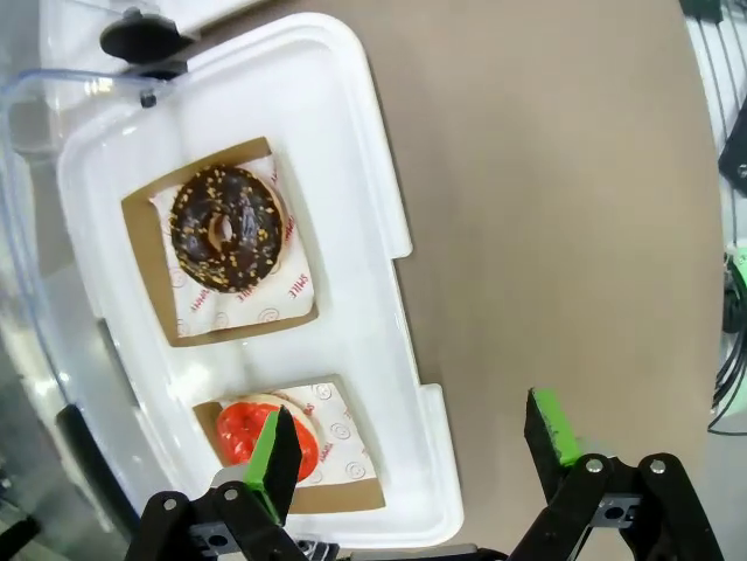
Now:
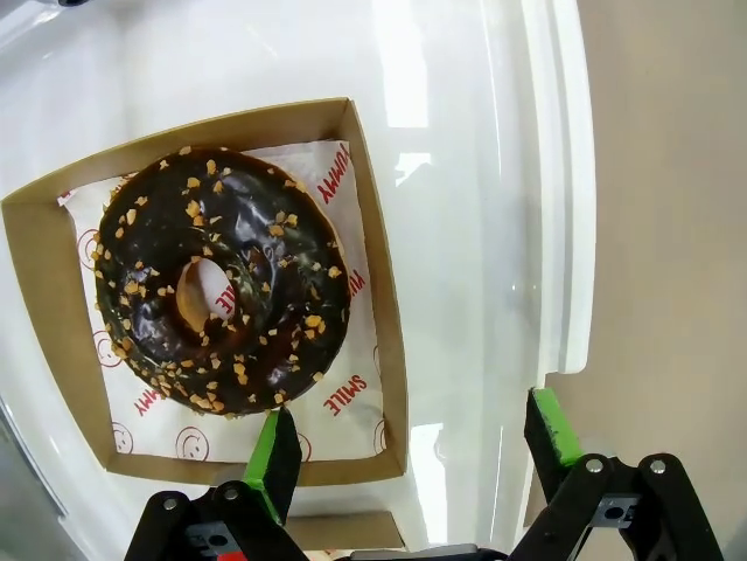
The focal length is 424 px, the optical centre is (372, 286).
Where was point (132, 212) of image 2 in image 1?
[186, 196]
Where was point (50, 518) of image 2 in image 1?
[131, 413]
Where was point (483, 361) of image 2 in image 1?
[366, 259]
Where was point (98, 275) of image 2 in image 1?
[171, 228]
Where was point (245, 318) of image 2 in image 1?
[234, 235]
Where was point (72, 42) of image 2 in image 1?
[149, 120]
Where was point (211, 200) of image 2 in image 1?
[218, 186]
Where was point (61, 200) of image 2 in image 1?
[151, 199]
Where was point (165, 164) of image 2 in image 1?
[199, 174]
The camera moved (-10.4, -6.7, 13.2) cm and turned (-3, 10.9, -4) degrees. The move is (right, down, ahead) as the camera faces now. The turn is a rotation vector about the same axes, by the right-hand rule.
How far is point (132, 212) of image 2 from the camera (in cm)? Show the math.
Match in image 1: (186, 196)
Lens distortion: too large to triangulate
Depth by eye ≈ 11.7 cm
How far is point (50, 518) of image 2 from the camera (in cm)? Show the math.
Match in image 1: (131, 413)
Lens distortion: too large to triangulate
Depth by eye ≈ 20.0 cm
